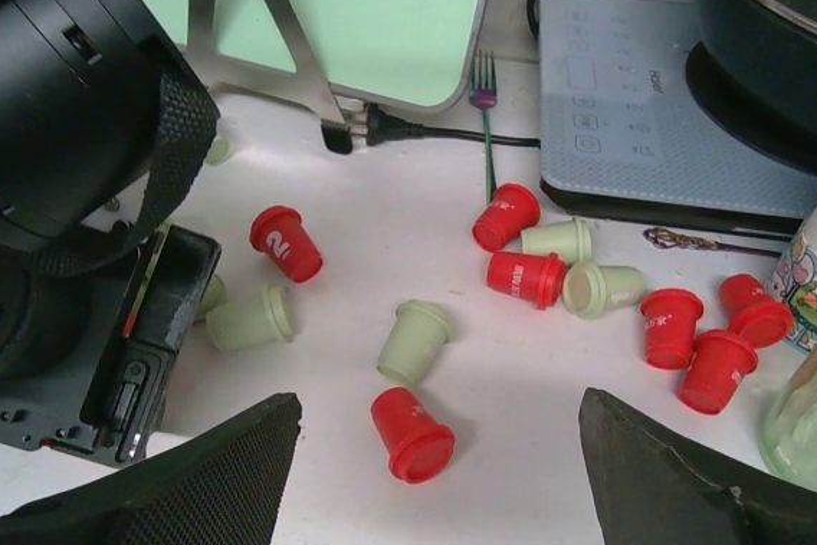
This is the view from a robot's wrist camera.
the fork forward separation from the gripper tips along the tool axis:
15.3 inches.
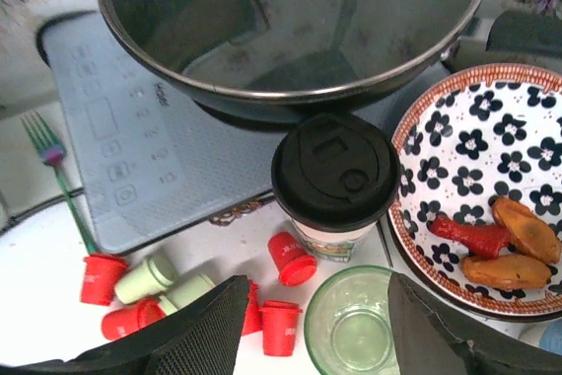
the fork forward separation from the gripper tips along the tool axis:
9.6 inches.
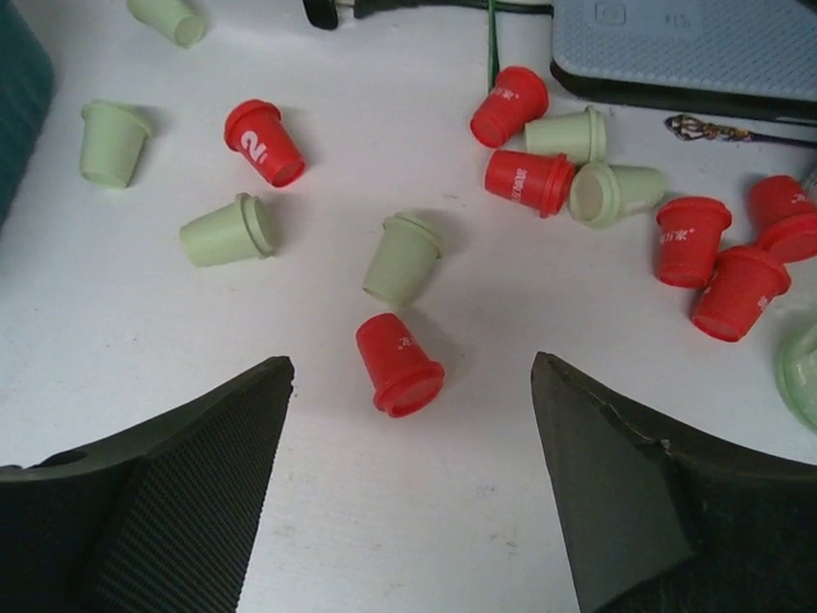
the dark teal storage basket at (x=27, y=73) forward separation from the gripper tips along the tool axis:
8.4 inches.
